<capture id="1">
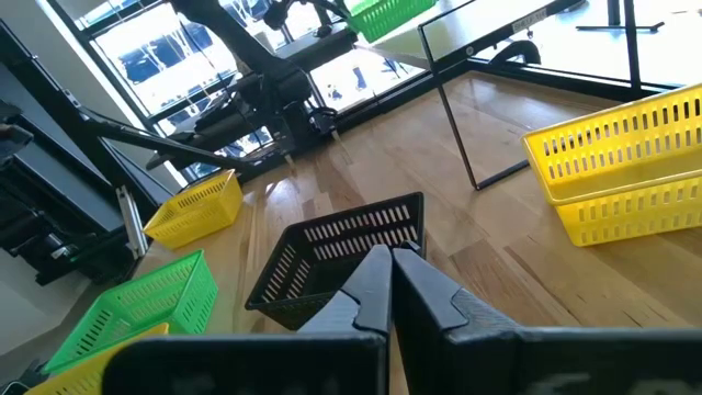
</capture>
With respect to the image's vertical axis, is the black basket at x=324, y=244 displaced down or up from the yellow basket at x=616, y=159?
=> down
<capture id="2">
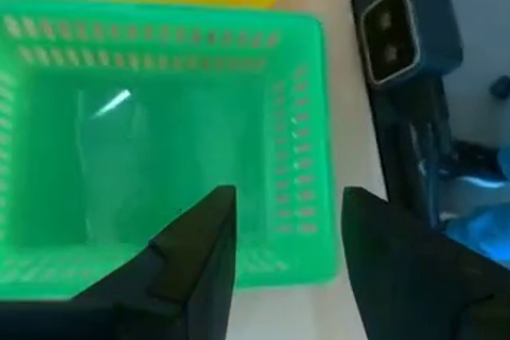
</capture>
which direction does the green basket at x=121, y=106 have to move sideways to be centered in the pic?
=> right
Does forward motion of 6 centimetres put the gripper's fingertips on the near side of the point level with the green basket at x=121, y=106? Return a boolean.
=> true
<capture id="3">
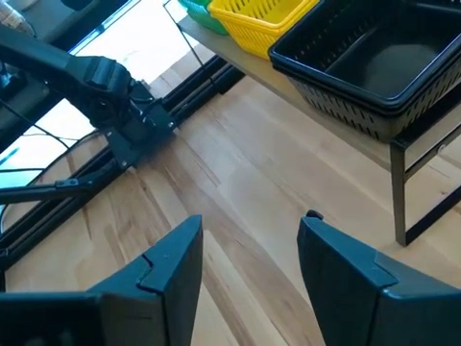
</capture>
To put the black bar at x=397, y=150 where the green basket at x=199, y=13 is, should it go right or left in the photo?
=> left
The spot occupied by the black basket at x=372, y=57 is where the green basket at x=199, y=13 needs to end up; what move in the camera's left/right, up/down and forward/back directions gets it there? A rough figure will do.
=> right: 16 centimetres, down: 11 centimetres and back: 14 centimetres
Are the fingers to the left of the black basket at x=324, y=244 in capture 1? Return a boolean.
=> false
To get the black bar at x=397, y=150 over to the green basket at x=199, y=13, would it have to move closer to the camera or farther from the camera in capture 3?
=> farther
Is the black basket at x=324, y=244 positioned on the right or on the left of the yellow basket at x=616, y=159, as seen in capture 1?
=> left
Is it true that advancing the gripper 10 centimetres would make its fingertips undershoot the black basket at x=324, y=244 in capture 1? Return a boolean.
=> true
